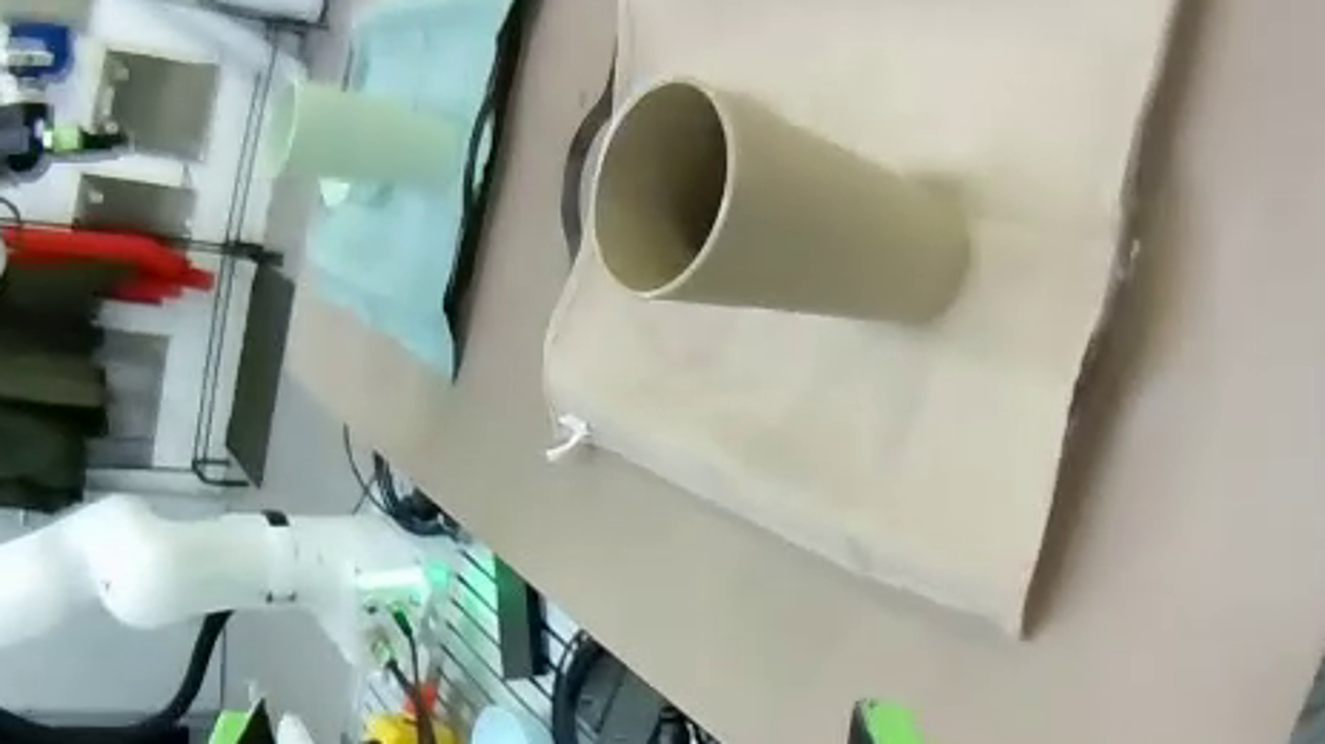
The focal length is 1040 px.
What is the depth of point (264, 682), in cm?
412.4
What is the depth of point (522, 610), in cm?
101.6
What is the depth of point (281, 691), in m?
3.90
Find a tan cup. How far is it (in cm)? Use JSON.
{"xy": [765, 236], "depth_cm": 36.8}
